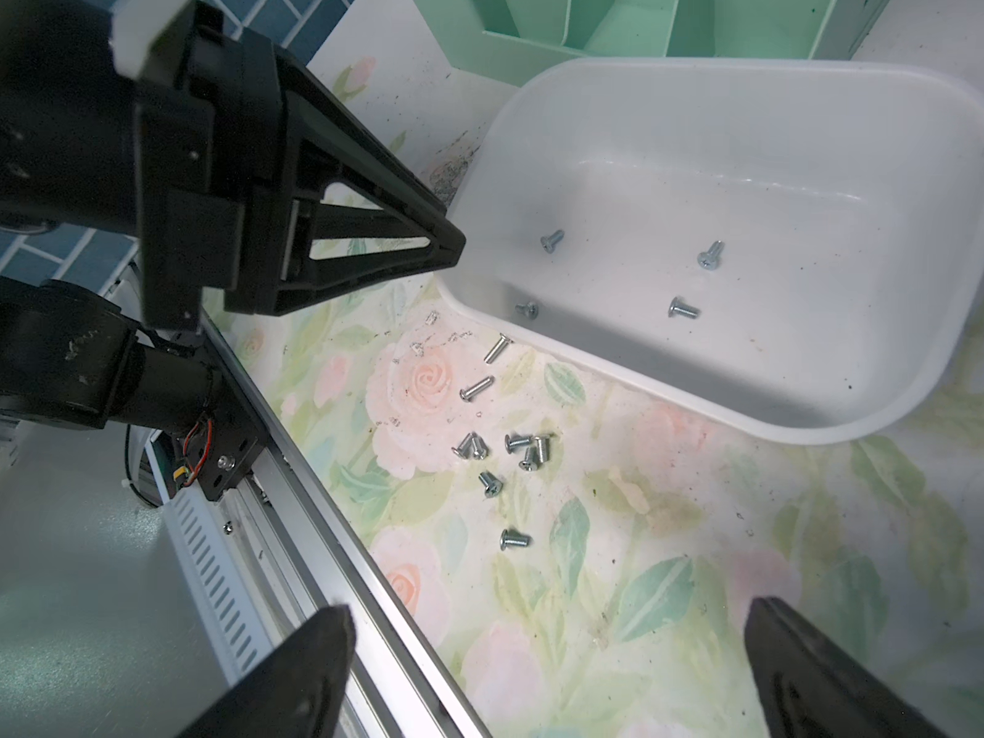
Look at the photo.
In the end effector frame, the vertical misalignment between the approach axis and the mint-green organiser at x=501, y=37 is 165 millimeters up.
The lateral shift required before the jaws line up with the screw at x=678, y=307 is 83 millimeters right.
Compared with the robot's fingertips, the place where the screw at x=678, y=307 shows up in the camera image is higher.
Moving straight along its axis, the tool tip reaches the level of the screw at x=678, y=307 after 179 millimeters.
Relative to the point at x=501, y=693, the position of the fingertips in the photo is higher.
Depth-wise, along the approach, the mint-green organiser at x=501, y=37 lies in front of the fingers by 336 millimeters.
